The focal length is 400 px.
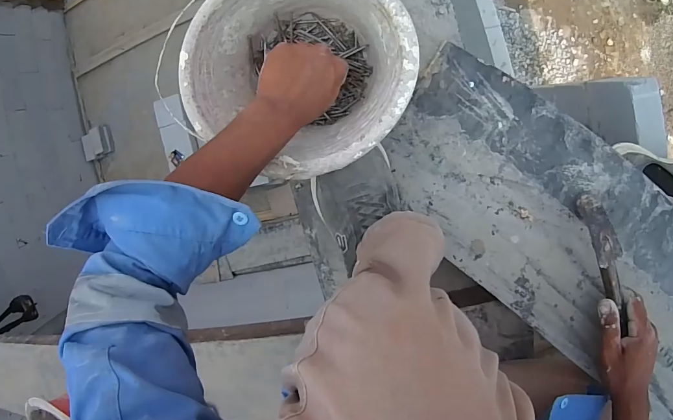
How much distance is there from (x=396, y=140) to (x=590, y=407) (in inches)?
17.35

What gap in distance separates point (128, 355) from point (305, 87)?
0.305m

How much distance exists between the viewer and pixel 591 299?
42.1cm

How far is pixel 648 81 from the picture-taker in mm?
533

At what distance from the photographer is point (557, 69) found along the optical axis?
4.436 m

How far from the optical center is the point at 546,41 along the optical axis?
4397 mm

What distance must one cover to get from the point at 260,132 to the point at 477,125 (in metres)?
0.278

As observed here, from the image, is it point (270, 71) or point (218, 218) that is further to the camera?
point (270, 71)

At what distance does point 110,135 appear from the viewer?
2.557m

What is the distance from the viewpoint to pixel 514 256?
46.7cm

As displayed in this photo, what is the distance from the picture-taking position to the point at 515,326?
1.771 feet

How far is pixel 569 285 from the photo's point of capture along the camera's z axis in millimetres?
434

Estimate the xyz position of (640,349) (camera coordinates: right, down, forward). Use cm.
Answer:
(32.6, 15.2, 31.6)

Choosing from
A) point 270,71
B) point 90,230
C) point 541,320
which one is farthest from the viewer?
point 541,320

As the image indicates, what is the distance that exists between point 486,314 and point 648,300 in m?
0.241

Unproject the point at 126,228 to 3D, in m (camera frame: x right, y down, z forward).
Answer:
(-0.172, 0.015, 0.295)

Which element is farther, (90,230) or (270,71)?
(270,71)

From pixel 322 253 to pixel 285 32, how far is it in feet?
1.082

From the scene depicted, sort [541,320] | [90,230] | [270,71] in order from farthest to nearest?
1. [541,320]
2. [270,71]
3. [90,230]

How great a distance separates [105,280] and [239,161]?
0.548 feet

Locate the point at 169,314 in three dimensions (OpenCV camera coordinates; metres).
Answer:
(-0.137, 0.085, 0.297)

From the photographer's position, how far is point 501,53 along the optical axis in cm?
143.2
